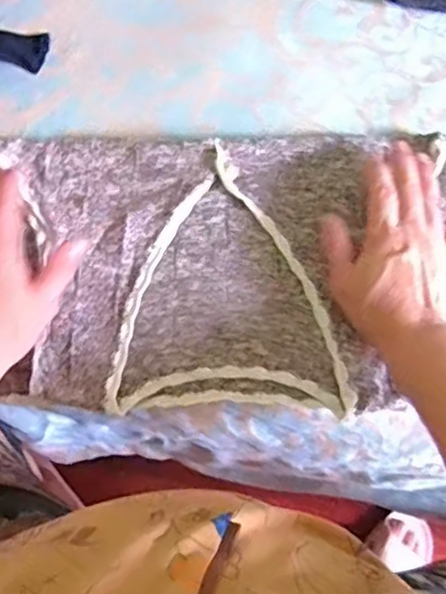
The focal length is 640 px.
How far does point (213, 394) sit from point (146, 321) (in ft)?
0.268

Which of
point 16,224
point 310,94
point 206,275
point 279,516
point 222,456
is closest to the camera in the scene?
point 279,516

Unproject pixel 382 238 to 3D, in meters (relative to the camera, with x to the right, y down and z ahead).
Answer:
(0.121, -0.044, 0.494)

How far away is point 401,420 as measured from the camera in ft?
1.757

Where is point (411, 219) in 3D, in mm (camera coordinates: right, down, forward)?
(145, -60, 503)

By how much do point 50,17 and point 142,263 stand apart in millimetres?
274

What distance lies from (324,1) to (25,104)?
30.7 centimetres

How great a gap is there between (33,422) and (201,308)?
251 millimetres

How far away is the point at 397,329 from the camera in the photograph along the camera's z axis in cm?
46.9

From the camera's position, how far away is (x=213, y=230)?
547 mm

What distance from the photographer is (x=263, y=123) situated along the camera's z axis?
592 millimetres

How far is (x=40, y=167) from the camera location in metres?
0.557

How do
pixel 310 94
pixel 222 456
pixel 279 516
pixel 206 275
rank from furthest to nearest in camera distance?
pixel 222 456 → pixel 310 94 → pixel 206 275 → pixel 279 516

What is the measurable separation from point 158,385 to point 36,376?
4.00 inches

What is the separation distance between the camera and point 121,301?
0.536 meters

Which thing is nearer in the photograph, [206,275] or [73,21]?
[206,275]

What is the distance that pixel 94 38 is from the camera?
610 mm

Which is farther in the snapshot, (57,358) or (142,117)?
(142,117)

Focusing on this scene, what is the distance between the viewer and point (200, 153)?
55.2cm

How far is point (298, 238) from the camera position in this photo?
0.548 m

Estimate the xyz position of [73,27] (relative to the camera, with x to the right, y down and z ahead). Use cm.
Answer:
(-14.5, -26.1, 61.4)

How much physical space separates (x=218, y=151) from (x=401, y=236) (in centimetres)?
17.0

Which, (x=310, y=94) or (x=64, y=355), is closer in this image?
(x=64, y=355)
